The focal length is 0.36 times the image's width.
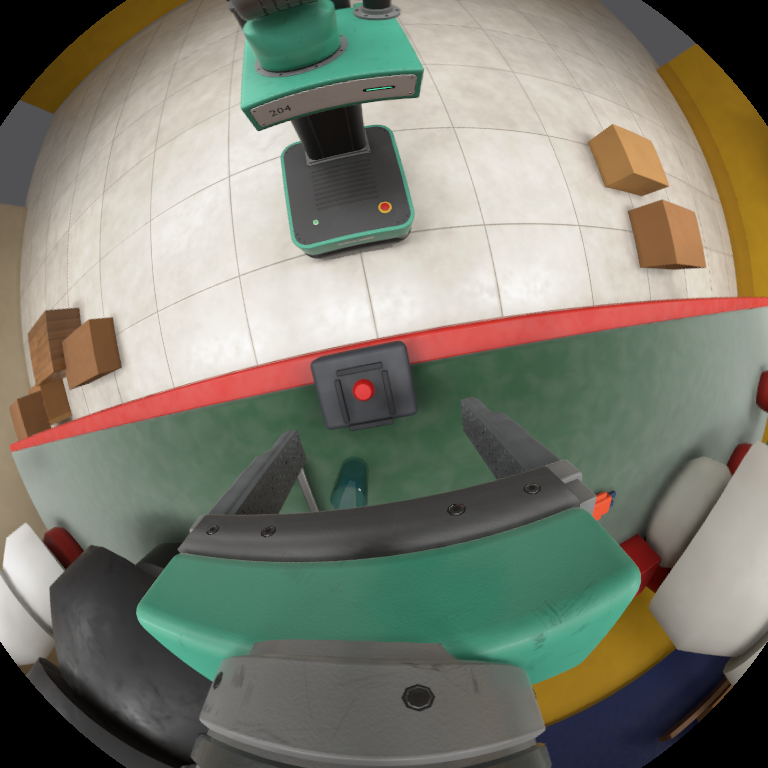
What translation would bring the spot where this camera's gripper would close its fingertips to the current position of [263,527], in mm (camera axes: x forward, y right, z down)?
(-117, -32, 9)

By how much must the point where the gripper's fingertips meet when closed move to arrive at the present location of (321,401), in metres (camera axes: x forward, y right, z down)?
(0.183, -0.081, -0.009)

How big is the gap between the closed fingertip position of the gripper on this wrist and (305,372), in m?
0.267

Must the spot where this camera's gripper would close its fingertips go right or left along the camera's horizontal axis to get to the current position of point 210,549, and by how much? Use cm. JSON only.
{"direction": "left", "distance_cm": 4.5}

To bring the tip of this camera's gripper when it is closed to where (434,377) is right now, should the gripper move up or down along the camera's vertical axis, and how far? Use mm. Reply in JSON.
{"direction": "up", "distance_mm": 42}

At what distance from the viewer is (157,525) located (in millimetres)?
498

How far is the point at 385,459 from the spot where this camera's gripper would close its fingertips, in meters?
0.272

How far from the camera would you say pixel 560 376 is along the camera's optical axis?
40.9cm

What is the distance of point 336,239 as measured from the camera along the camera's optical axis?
90.2 cm

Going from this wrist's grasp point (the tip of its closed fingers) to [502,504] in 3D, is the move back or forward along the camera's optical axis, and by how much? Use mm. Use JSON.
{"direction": "back", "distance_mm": 124}

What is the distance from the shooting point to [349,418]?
36.7 centimetres

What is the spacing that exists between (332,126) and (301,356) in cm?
81.4

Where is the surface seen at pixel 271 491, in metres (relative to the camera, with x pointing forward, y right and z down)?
(0.125, -0.057, 0.054)

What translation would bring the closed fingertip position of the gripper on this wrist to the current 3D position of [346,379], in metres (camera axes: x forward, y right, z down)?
(0.175, -0.046, -0.038)

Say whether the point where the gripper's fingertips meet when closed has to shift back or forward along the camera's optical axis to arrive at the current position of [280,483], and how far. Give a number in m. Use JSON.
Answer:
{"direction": "back", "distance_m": 0.045}

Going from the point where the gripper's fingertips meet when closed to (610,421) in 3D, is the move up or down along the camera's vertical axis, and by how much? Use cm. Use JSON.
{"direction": "down", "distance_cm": 4.4}

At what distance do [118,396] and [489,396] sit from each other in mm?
2186

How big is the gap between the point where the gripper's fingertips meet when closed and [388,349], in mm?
184

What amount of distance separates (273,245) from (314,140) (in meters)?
0.567

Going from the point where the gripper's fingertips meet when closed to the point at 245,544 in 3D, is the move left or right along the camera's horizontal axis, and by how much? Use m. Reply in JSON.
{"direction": "left", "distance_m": 0.035}
